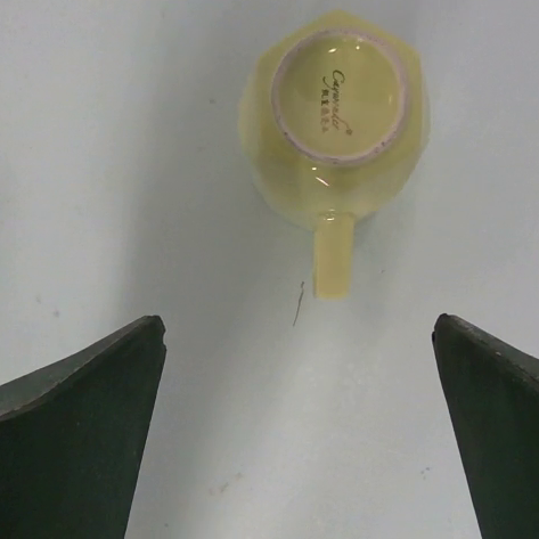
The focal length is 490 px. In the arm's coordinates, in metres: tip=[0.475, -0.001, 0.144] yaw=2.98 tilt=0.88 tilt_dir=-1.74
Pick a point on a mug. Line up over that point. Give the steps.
Mug: at (334, 120)
Going straight down, the gripper lands at: (298, 297)
Gap right in the picture ≈ 0.012 m
Gap up in the picture ≈ 0.068 m
Picture right, in the arm's axes = (cos(yaw), sin(yaw)) = (cos(2.98), sin(2.98)) = (-0.987, 0.161)
Picture up, in the arm's axes = (-sin(yaw), cos(yaw)) = (-0.161, -0.987)
Move = gap right × picture right + gap up × picture up = 0.012 × (-0.987, 0.161) + 0.068 × (-0.161, -0.987) = (-0.023, -0.065) m
Goal = tip + move = (0.475, -0.001) + (-0.023, -0.065) = (0.452, -0.066) m
Length of the move = √((-0.023)² + (-0.065)²) = 0.069 m
Lined up to begin with (within 0.02 m)? 0.069 ≥ 0.02, so no
